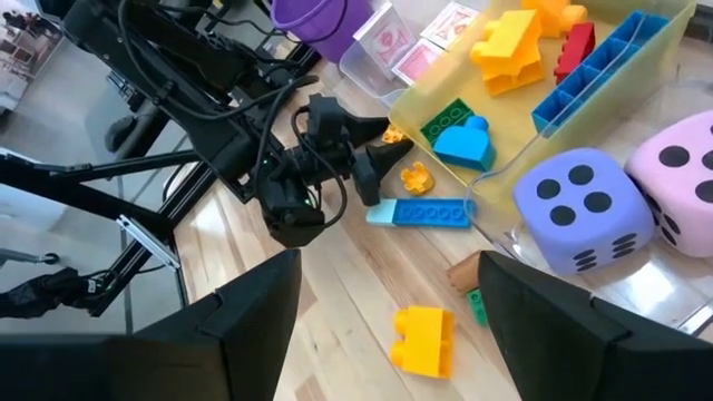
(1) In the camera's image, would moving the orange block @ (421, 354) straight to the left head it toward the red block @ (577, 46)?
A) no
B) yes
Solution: A)
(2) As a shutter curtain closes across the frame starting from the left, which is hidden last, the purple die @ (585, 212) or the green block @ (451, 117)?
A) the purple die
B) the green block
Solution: A)
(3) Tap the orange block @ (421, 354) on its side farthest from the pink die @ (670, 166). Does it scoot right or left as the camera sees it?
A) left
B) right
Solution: B)
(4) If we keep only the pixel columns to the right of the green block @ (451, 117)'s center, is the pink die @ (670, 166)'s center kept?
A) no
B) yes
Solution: B)
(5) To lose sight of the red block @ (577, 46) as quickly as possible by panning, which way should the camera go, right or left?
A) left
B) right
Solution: A)
